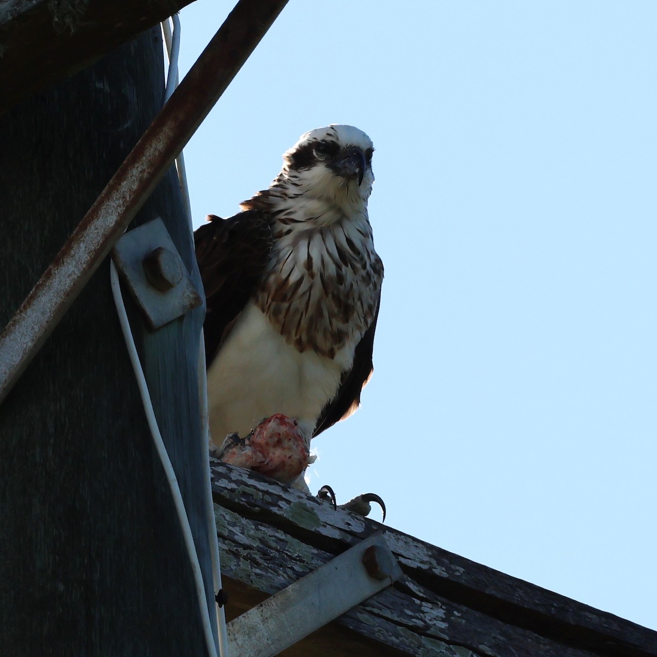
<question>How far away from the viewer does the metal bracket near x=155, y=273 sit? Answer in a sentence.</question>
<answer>In this image, the depth of the metal bracket near x=155, y=273 is roughly 1.93 meters.</answer>
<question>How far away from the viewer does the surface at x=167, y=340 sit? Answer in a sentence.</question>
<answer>In this image, the depth of the surface at x=167, y=340 is roughly 1.94 meters.</answer>
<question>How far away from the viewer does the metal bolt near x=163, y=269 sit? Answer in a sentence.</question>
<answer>In this image, the depth of the metal bolt near x=163, y=269 is roughly 1.93 meters.</answer>
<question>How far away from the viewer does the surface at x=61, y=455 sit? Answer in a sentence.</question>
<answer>In this image, the depth of the surface at x=61, y=455 is roughly 1.86 meters.</answer>
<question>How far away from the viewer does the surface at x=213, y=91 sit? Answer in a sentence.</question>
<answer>In this image, the depth of the surface at x=213, y=91 is roughly 1.88 meters.</answer>
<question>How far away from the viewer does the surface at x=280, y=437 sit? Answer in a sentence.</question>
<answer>In this image, the depth of the surface at x=280, y=437 is roughly 2.44 meters.</answer>
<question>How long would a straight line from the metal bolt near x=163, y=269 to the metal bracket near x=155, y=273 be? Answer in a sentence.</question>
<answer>The real-world distance between the metal bolt near x=163, y=269 and the metal bracket near x=155, y=273 is approximately 0.01 meters.</answer>
